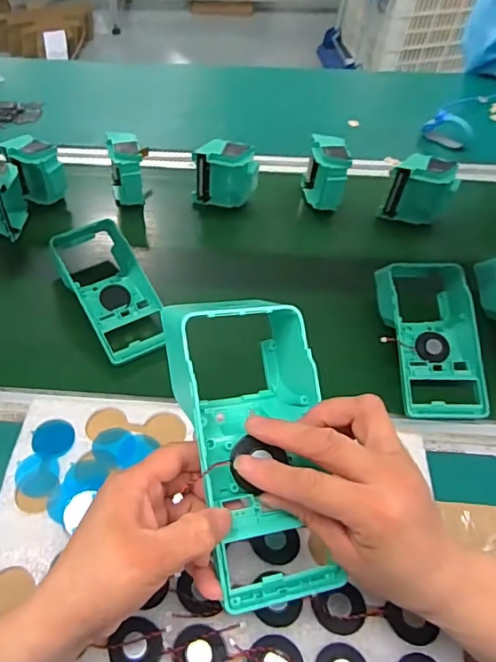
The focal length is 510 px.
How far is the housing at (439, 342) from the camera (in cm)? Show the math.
Edges: (419, 263), (444, 420)
Actual span ≈ 16.7 cm
Span in pixels = √((444 - 419)² + (420 - 263)²) = 159 px
Depth = focal length × actual span / span in pixels = 510 × 16.7 / 159 = 53.6 cm
